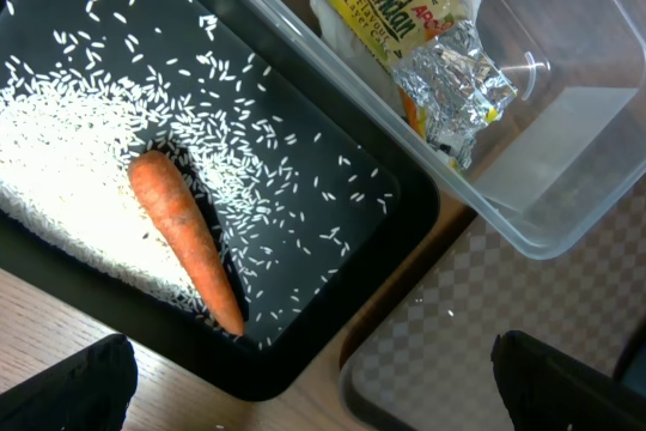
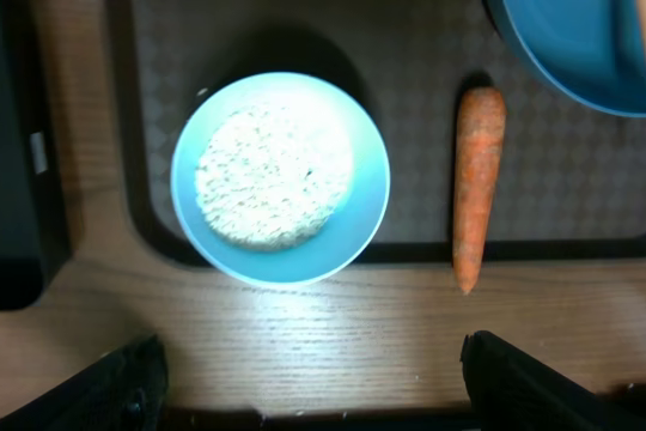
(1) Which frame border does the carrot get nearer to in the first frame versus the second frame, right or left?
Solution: left
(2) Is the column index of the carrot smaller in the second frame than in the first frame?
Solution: no
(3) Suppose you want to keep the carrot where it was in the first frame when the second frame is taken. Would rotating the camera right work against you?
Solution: no
